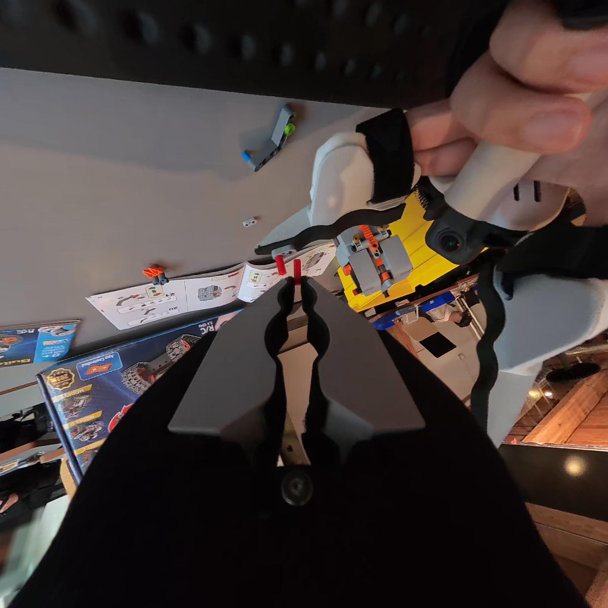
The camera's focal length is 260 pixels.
Would pixel 318,210 be more than 8 cm from the camera in this shot? Yes or no? -> yes
Between pixel 345,271 and pixel 376,32, how far is it? -> distance from pixel 376,32 to pixel 345,271 is roughly 21.9 cm
Can you tell me which is farther away, pixel 345,271 or pixel 376,32? -> From the camera's viewpoint, the farther of pixel 345,271 and pixel 376,32 is pixel 345,271.
From this vantage point, how far off is pixel 283,306? -> The z-distance from the camera to pixel 283,306 is 11.0 cm.
